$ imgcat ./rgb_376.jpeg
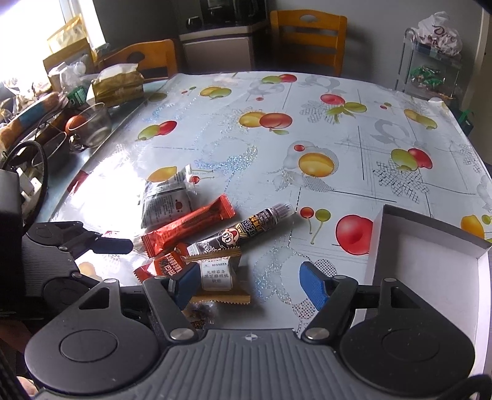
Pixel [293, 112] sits 41.8 centimetres from the camera.
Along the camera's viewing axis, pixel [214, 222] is 27.7 centimetres out.
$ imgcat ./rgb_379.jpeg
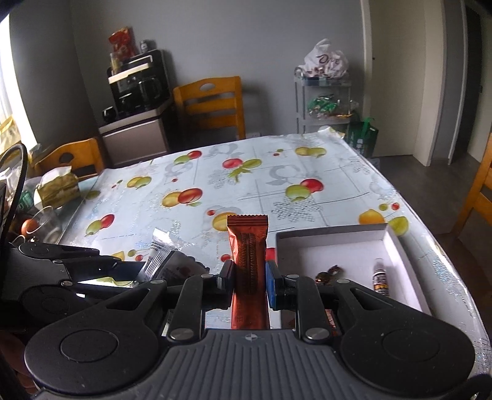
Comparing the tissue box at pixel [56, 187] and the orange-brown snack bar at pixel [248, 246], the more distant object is the tissue box.
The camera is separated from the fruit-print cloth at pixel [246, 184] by 52.8 centimetres.
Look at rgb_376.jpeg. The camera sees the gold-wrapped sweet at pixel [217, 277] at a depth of 21.0 centimetres.
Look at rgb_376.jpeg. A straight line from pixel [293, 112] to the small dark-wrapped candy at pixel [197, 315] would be 39.0 centimetres long.
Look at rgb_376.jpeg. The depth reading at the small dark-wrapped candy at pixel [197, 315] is 21.0 centimetres.
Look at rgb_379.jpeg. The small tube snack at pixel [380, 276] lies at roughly 27.5 centimetres from the camera.
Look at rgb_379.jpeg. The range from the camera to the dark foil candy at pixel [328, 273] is 30.9 centimetres.
